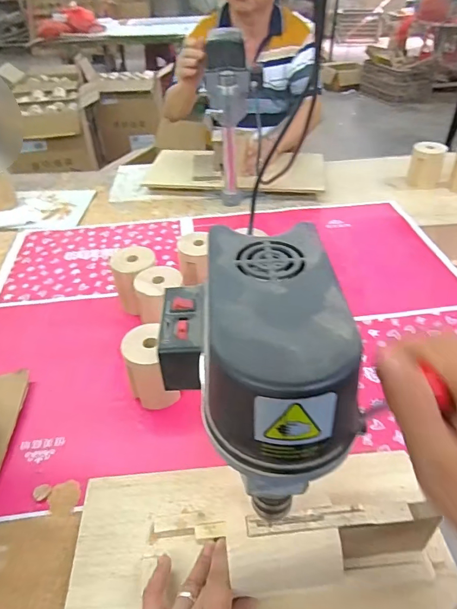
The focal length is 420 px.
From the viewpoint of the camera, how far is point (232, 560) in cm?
35.6

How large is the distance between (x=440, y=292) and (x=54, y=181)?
1076 mm

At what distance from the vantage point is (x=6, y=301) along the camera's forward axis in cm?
80.4

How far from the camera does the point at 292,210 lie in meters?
1.021

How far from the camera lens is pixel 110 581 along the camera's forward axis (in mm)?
416

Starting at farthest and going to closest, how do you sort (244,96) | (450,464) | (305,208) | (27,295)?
(305,208) > (244,96) > (27,295) > (450,464)

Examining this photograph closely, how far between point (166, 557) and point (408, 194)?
0.968 m

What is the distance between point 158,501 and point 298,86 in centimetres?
125.8

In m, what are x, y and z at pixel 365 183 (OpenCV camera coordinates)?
(0.358, -0.317, 1.090)

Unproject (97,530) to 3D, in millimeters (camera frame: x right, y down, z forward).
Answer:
(-142, 246, 453)

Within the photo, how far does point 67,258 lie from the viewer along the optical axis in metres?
0.909

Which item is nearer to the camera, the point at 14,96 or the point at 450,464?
the point at 450,464

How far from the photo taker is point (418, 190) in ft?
3.430

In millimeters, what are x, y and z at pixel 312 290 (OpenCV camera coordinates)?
(50, -8, 247)

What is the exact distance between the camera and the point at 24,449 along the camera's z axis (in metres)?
0.560

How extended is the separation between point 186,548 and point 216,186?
877 mm

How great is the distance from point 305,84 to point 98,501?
4.235ft

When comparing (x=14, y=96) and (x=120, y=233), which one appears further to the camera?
(x=14, y=96)

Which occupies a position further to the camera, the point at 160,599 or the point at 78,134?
the point at 78,134

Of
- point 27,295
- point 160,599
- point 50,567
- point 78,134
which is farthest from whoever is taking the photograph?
point 78,134

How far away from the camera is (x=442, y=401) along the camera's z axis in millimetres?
221

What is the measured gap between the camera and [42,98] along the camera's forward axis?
239.3 cm

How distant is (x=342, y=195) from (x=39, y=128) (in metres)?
1.726
